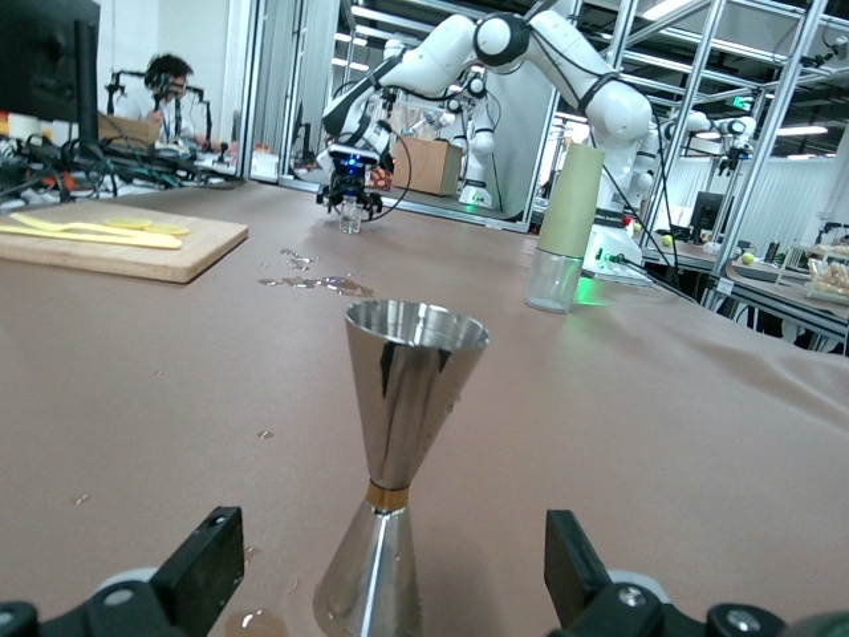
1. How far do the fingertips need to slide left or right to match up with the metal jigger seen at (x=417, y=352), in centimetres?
right by 0.7
